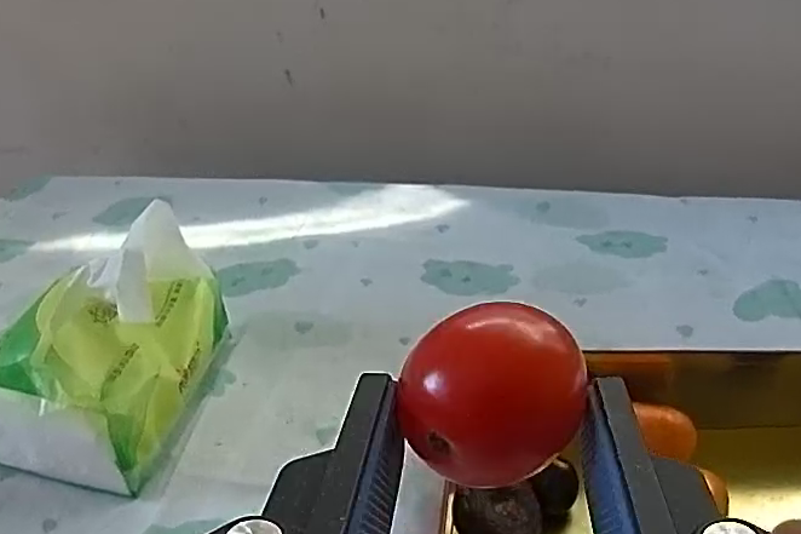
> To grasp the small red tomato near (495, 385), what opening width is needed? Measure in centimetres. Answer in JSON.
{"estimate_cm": 3.0}
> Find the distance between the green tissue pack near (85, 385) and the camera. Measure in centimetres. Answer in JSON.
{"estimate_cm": 29.3}
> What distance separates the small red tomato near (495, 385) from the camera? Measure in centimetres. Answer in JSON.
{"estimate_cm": 10.7}
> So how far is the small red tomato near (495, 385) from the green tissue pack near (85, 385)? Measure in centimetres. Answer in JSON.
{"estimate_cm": 26.7}
